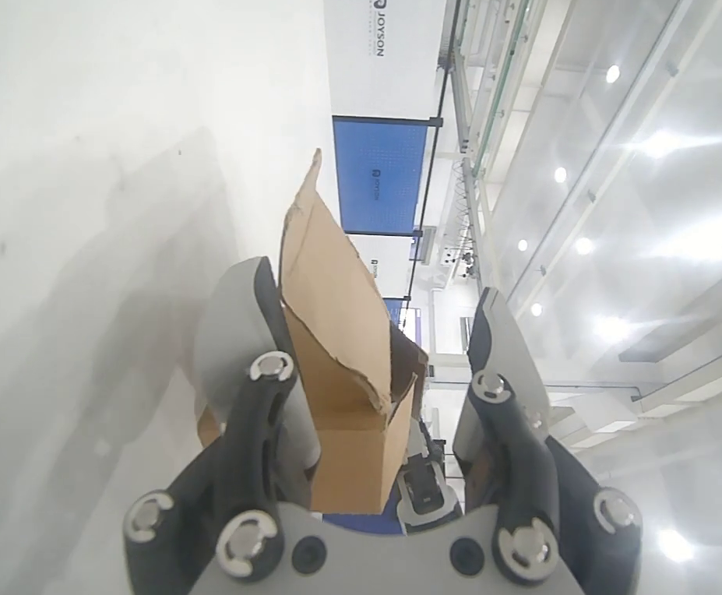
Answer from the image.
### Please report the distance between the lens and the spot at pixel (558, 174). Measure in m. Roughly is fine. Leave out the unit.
5.3

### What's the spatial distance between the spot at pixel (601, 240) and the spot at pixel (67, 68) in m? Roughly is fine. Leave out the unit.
6.0

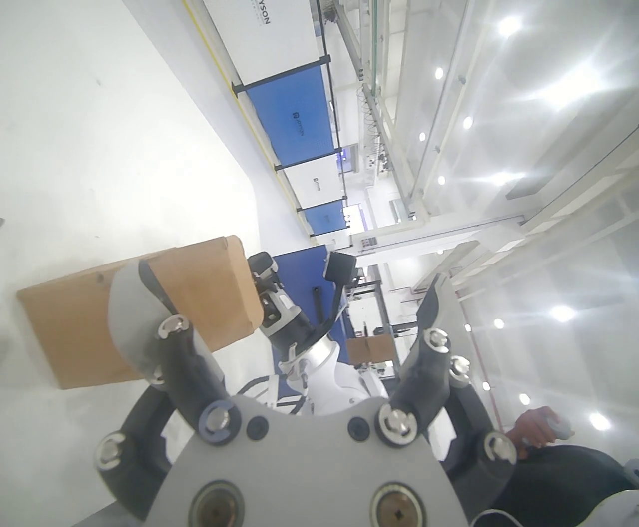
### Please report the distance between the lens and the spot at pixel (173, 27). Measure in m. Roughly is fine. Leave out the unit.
1.8

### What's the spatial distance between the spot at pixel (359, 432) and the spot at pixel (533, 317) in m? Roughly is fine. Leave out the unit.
6.8

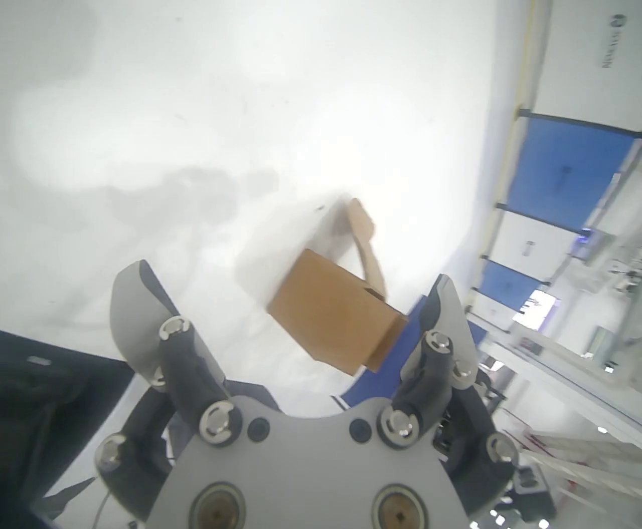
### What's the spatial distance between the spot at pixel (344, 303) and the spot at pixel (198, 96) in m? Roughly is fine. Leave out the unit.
0.2

